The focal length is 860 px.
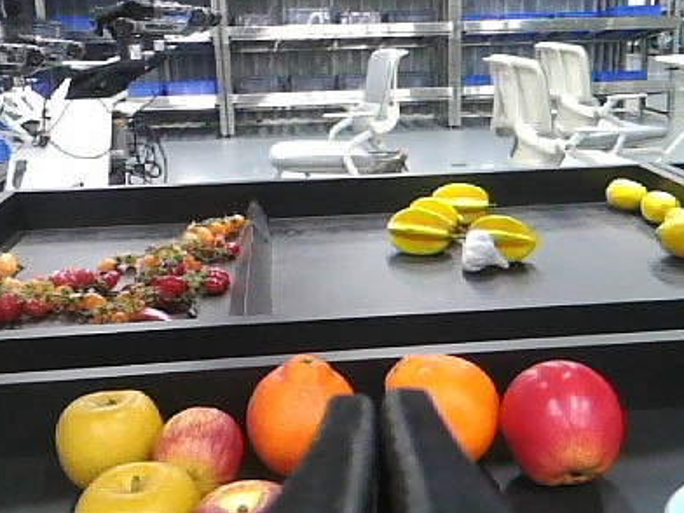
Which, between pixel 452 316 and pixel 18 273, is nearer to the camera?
pixel 452 316

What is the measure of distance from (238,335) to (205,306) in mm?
272

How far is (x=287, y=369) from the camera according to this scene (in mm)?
706

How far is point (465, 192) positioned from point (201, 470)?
89.2cm

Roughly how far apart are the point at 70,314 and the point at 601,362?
2.122 ft

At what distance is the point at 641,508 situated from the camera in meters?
0.652

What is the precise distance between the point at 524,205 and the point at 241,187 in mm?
511

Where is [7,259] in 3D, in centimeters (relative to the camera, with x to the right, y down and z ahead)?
(-46.2, 0.3, 122.0)

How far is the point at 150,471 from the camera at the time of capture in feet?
1.954

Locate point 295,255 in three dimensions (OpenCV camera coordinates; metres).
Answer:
(-0.071, -0.001, 1.326)

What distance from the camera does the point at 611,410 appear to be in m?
0.656

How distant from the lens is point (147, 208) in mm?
1519

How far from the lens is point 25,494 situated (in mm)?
703

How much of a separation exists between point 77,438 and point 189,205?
2.895ft

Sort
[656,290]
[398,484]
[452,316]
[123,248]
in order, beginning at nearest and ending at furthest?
[398,484], [452,316], [656,290], [123,248]

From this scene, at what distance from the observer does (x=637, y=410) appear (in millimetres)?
805

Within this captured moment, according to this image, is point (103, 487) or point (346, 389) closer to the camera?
point (103, 487)

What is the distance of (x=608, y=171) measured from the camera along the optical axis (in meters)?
1.552

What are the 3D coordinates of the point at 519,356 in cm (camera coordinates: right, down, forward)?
(16.0, 9.1, 77.5)

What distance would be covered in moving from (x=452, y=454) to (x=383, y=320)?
0.768 metres

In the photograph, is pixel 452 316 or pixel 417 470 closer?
pixel 417 470

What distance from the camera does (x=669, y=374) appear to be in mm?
797

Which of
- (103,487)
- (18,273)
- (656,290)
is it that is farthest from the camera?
(18,273)
